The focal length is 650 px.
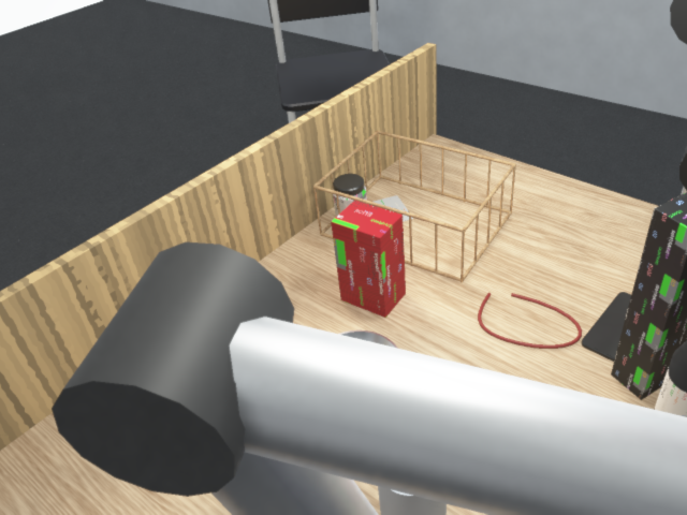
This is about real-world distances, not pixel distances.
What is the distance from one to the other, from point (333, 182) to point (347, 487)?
29.73 inches

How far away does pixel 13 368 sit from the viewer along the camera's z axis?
34.57 inches

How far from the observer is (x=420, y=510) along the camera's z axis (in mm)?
707

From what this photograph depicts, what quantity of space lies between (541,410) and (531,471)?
0.03 meters

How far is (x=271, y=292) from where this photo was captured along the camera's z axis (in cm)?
39.9

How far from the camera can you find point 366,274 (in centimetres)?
99.5

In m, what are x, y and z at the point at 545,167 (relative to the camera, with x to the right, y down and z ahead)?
(0.855, -0.379, 2.697)

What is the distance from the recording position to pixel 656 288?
0.76m

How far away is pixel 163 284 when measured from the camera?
1.234ft

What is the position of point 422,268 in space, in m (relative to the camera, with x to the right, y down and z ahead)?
(0.136, 0.019, 1.112)

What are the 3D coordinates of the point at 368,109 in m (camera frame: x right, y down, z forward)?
(0.049, -0.286, 1.257)

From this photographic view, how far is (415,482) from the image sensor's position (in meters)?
0.34

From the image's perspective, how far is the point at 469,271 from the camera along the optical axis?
1.09 metres

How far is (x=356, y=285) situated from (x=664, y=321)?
452 millimetres

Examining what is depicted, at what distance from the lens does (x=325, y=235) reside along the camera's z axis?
1.21 metres

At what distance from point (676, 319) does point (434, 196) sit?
0.59m
